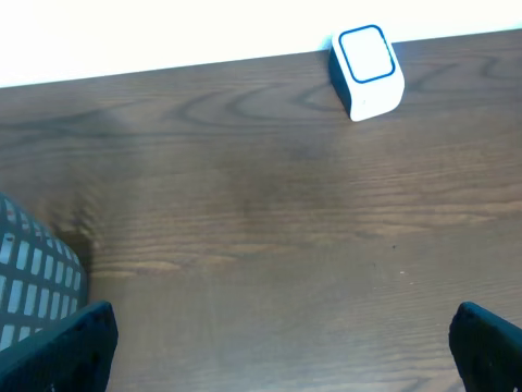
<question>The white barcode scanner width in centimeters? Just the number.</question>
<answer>10.1</answer>
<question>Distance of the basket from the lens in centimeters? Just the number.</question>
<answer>28.8</answer>
